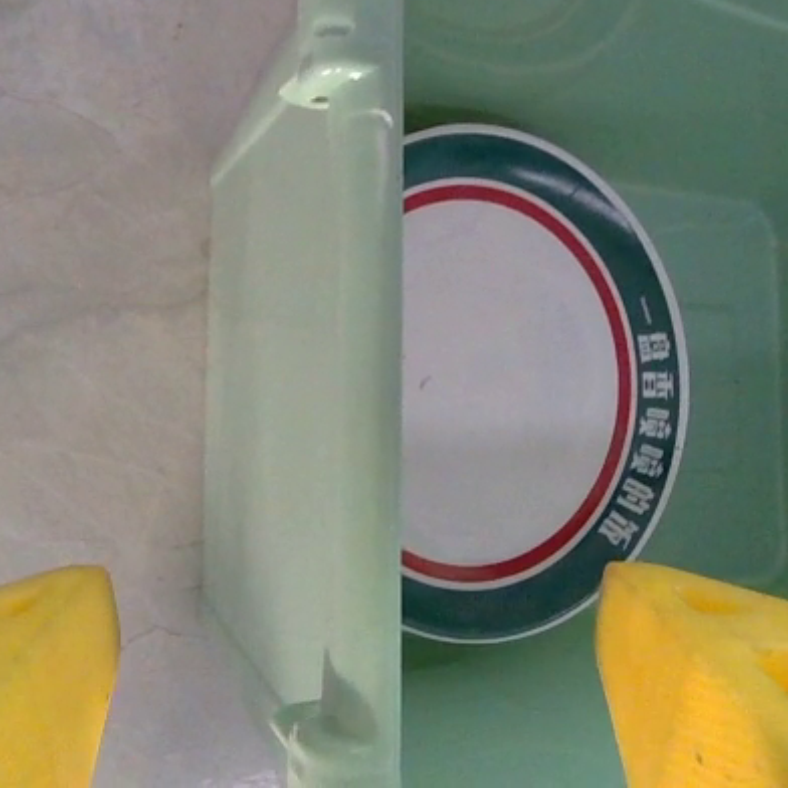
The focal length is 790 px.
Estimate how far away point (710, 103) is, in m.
0.286
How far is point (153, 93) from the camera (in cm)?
30.1
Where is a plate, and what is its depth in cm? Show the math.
Location: (523, 386)
Endpoints: (545, 141), (545, 630)
Apparent size = 630 - 141 = 489 px
Actual size ≈ 17.9 cm
Depth = focal length * actual size / apparent size = 790 * 17.9 / 489 = 28.9 cm
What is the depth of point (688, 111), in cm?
29.4
